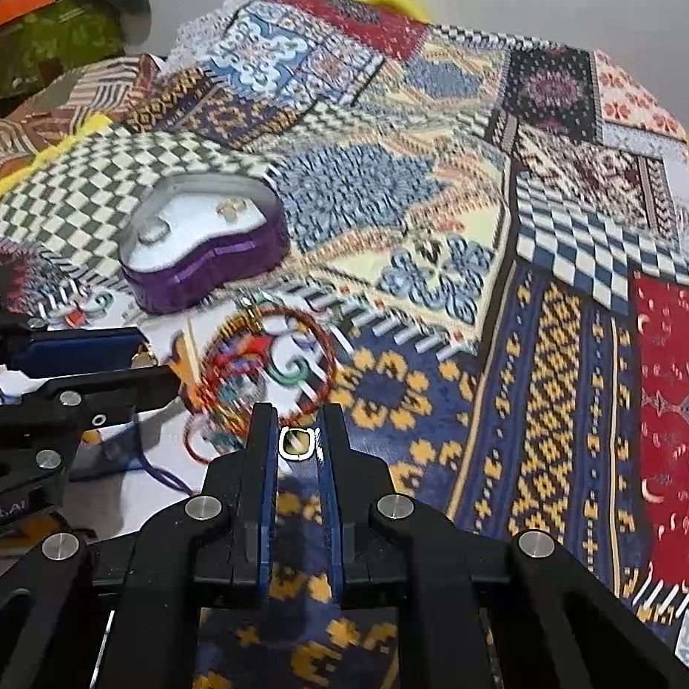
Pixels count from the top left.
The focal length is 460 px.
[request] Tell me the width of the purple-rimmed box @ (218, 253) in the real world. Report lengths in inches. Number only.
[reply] 3.9
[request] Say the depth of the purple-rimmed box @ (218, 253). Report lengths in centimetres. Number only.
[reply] 25.2
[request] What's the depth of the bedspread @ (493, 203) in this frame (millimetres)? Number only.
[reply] 255
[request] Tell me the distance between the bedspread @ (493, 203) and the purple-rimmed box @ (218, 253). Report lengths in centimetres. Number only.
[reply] 16.8
